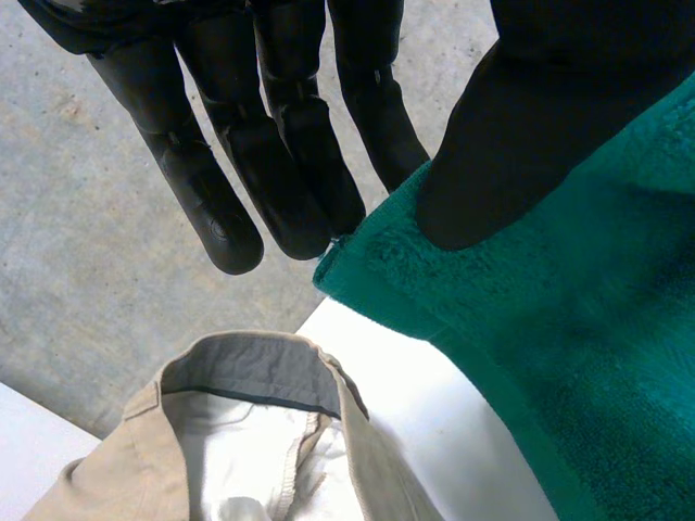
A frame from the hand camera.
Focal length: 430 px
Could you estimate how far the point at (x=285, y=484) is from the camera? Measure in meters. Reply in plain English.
The distance between the lens and the point at (x=285, y=484) is 0.231 meters.
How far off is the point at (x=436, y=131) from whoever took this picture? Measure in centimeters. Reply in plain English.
In camera coordinates, the point at (x=436, y=131) has a depth of 65.7 centimeters.
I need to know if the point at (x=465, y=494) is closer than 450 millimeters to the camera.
Yes
